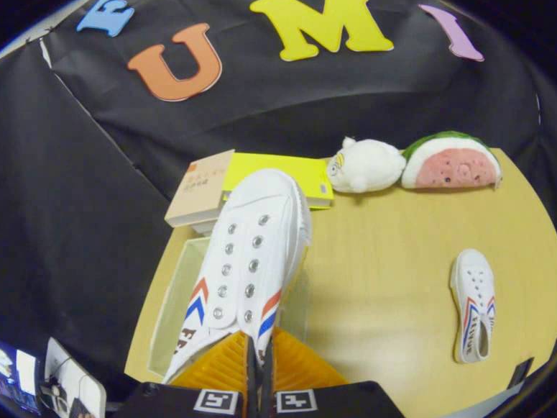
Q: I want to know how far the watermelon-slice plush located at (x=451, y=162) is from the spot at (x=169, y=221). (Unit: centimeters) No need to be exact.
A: 70 centimeters.
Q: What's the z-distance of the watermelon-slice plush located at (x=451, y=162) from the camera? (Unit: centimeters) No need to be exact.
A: 41 centimeters.
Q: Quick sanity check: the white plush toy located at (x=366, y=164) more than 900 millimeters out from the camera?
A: No.
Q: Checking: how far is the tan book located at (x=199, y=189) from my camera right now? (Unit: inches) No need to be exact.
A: 22 inches.
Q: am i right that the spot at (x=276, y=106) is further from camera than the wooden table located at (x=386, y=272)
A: Yes.
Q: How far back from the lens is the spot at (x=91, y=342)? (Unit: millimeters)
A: 563 millimeters.
